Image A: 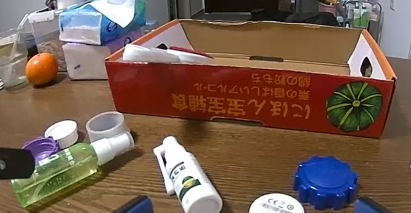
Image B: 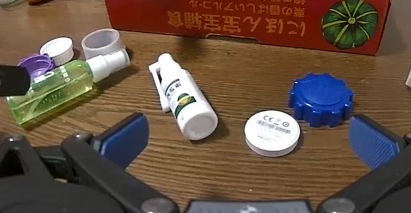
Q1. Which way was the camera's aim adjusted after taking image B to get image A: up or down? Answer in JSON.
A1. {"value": "up"}

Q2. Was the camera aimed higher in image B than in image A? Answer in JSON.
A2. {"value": "no"}

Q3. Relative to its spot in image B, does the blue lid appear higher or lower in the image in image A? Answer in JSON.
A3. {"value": "lower"}

